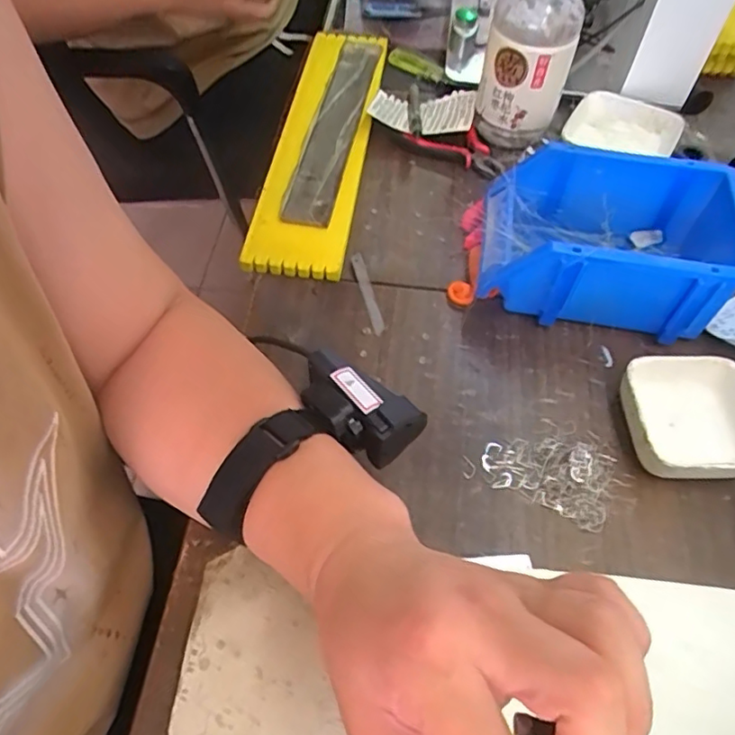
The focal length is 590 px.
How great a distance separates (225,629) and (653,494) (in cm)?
28.0

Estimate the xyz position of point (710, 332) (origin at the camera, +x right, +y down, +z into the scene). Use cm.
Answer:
(26.5, -2.7, 45.3)

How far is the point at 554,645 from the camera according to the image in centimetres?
18.3

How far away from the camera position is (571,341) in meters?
0.45

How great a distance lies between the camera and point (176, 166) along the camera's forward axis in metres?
1.00

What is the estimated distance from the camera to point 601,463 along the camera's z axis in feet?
1.28

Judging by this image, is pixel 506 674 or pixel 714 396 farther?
pixel 714 396

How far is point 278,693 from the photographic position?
313 millimetres

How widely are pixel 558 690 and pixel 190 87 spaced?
780 mm

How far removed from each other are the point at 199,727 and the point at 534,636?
0.679 feet

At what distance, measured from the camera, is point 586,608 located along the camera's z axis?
195 millimetres

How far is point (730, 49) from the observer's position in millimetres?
658

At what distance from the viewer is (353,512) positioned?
0.904 ft

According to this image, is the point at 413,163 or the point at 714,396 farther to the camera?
the point at 413,163

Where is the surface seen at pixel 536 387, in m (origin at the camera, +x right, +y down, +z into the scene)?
(0.123, 0.015, 0.426)

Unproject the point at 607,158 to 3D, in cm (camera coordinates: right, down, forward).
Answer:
(18.6, -16.3, 45.5)

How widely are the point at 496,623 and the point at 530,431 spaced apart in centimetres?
22.6

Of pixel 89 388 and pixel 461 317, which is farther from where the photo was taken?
pixel 461 317

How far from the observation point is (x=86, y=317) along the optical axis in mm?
309

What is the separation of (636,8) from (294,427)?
578mm

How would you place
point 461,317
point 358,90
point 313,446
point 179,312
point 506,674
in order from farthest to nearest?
point 358,90 > point 461,317 > point 179,312 > point 313,446 > point 506,674

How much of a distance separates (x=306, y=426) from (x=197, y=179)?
823 millimetres

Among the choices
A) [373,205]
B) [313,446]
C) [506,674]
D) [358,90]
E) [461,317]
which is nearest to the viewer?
[506,674]
